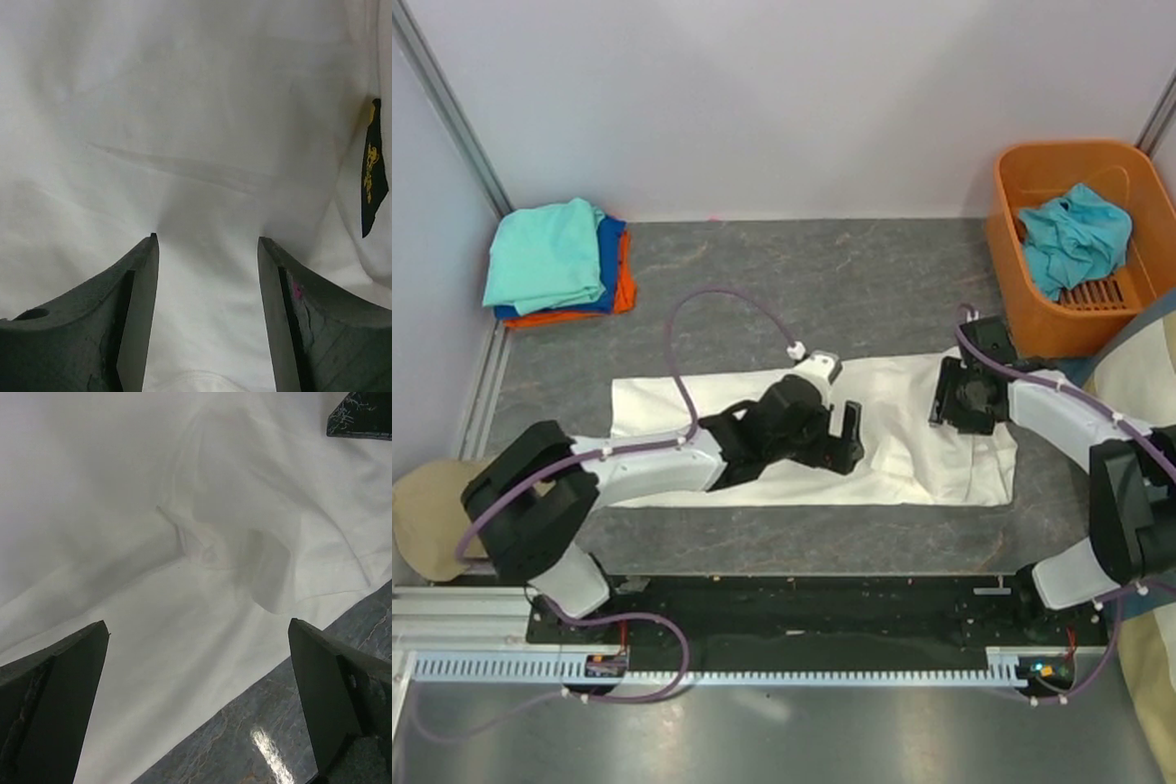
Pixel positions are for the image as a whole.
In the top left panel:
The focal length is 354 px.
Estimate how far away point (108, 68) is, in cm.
12.7
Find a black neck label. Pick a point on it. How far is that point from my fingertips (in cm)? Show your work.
Where the fingertips would meet: at (207, 245), depth ≈ 14.9 cm
Black neck label: at (370, 173), depth ≈ 12.6 cm
Ahead = object depth - fingertip depth = 12.6 - 14.9 = -2.3 cm
Right of the fingertips ≈ 5.9 cm
Down from the fingertips ≈ -2.9 cm
Distance = sqrt(ahead^2 + right^2 + down^2) = sqrt((-2.3)^2 + 5.9^2 + (-2.9)^2) = 7.0 cm
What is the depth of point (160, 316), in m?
0.185
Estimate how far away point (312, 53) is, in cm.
11.7
